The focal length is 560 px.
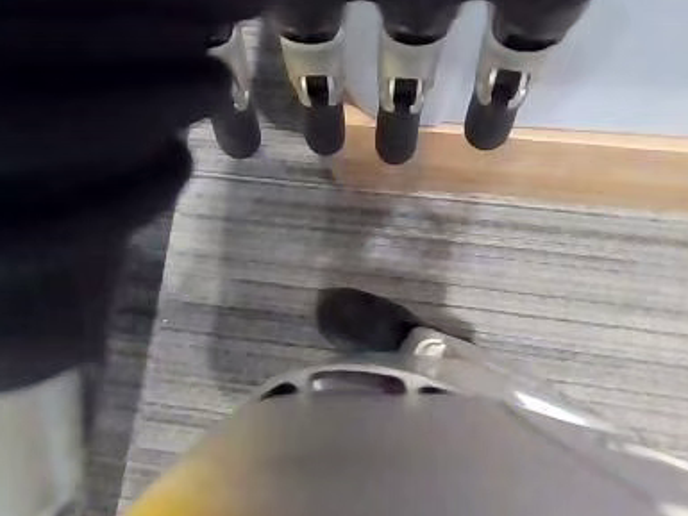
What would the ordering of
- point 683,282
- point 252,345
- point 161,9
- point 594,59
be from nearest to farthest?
point 161,9
point 594,59
point 683,282
point 252,345

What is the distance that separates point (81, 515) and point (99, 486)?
0.727 meters

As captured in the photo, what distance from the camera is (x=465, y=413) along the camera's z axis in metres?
0.222

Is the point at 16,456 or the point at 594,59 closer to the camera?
the point at 16,456

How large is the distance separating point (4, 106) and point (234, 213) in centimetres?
66.2

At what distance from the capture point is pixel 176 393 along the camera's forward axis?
704mm

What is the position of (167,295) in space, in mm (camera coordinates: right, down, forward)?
(-224, 47, 716)

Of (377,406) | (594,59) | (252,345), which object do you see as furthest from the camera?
(252,345)

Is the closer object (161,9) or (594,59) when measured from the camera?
(161,9)

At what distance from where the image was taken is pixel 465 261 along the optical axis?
644 mm

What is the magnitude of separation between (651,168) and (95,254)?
0.502m

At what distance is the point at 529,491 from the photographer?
186 millimetres

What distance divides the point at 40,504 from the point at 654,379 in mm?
641

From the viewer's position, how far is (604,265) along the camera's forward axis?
0.615 m

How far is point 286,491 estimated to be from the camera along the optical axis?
0.135m

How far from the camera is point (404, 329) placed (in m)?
0.638

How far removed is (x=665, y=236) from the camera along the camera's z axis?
606 mm

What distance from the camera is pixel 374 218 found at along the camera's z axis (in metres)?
0.670

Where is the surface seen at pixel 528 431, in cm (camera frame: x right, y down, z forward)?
(6.5, 6.1, 20.7)

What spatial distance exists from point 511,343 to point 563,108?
0.317 m

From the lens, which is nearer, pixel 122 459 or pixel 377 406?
pixel 377 406

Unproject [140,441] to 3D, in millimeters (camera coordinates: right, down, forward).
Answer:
(-250, 225, 709)

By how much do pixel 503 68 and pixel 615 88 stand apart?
0.255m
